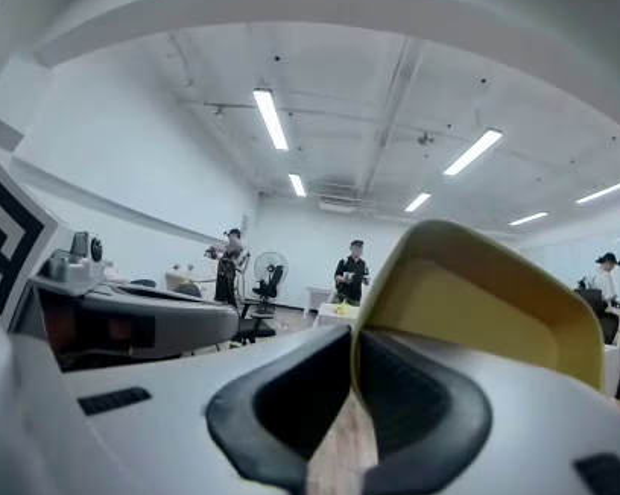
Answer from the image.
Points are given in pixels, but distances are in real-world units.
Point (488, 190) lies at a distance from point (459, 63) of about 4.13 meters.
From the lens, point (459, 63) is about 1.73 meters away.
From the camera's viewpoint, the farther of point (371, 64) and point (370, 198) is point (370, 198).
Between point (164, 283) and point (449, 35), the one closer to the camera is point (449, 35).
